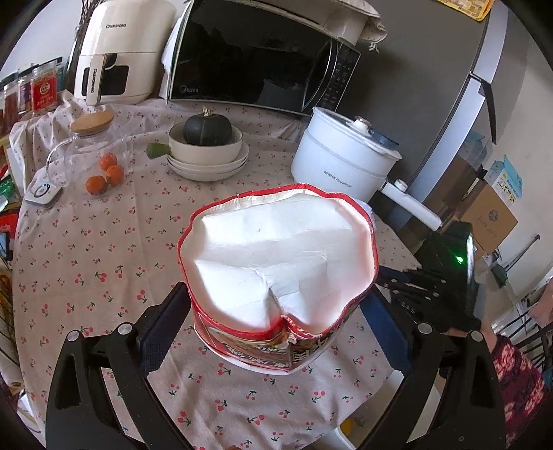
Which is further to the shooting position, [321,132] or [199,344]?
[321,132]

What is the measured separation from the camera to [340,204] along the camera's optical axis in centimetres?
10.1

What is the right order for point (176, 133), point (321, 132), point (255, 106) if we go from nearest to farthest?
point (176, 133)
point (321, 132)
point (255, 106)

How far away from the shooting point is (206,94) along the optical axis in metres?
0.384

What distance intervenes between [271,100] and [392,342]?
547mm

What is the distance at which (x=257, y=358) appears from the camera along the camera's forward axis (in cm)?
9.0

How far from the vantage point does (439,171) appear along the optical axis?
45.8cm

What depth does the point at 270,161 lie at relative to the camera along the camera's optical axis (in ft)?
1.758

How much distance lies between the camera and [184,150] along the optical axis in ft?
1.121

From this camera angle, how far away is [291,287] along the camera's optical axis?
76 millimetres

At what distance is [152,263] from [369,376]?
0.326 metres

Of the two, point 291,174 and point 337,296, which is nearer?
point 337,296

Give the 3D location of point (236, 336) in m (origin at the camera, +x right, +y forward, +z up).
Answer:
(-0.016, 0.076, -0.044)

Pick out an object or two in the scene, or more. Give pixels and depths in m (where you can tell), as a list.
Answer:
- microwave (259, 59): 0.368 m
- glass jug (86, 145)
- red instant-noodle cup (276, 270): 0.080 m
- air fryer (117, 55)
- dark squash (207, 129): 0.362 m

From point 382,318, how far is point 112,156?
48.2 centimetres

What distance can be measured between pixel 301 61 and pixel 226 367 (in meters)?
0.606

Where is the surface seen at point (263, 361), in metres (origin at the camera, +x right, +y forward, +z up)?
(-0.006, 0.091, -0.068)

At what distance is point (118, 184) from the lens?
0.313m
